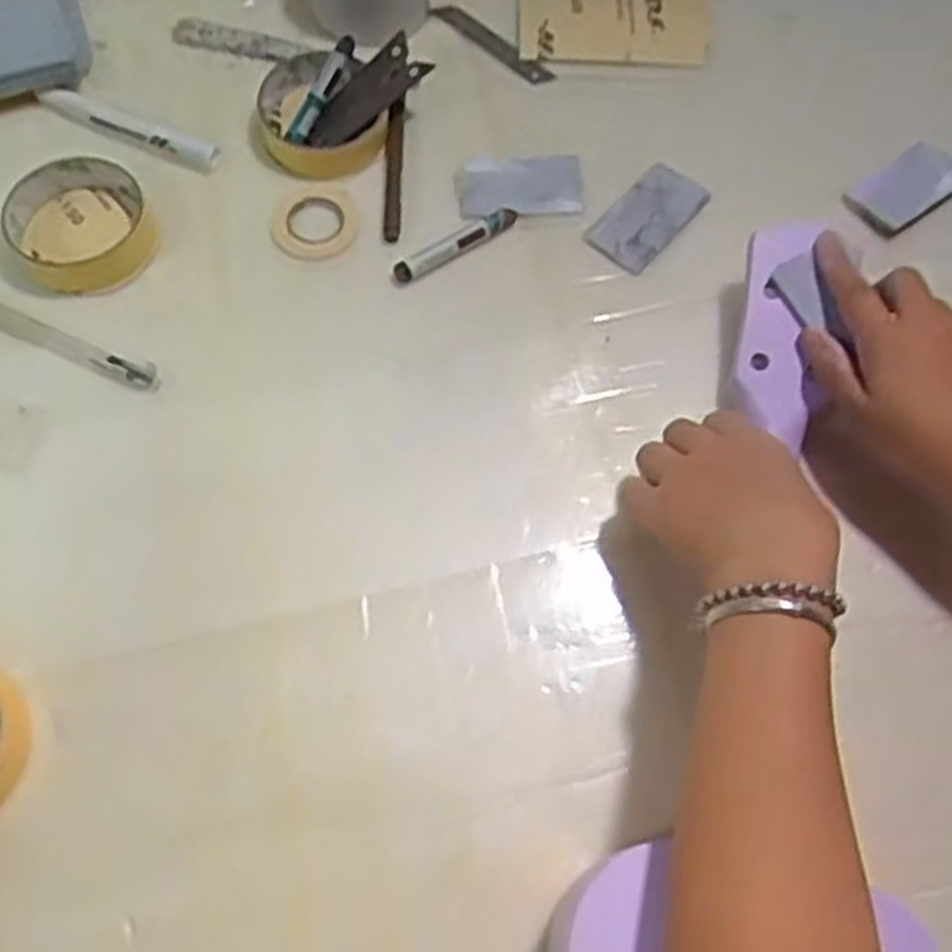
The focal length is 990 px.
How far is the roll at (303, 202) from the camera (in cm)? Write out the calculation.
Edge pixels: (272, 225), (358, 225)
Actual size parallel to the image plane ≈ 5.3 cm
Size in pixels = 358 - 272 = 86 px
Distance = focal length × actual size / size in pixels = 990 × 5.3 / 86 = 61.0 cm
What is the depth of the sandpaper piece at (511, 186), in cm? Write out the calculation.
Edge pixels: (455, 190), (582, 182)
Actual size parallel to the image plane ≈ 7.8 cm
Size in pixels = √((582 - 455)² + (190 - 182)²) = 127 px
Distance = focal length × actual size / size in pixels = 990 × 7.8 / 127 = 60.8 cm
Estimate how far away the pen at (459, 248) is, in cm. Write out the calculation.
Edge pixels: (393, 278), (515, 212)
Actual size parallel to the image plane ≈ 8.3 cm
Size in pixels = √((515 - 393)² + (278 - 212)²) = 139 px
Distance = focal length × actual size / size in pixels = 990 × 8.3 / 139 = 59.1 cm
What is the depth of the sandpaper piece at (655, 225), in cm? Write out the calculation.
Edge pixels: (685, 175), (607, 258)
Actual size parallel to the image plane ≈ 6.9 cm
Size in pixels = √((685 - 607)² + (258 - 175)²) = 114 px
Distance = focal length × actual size / size in pixels = 990 × 6.9 / 114 = 59.9 cm
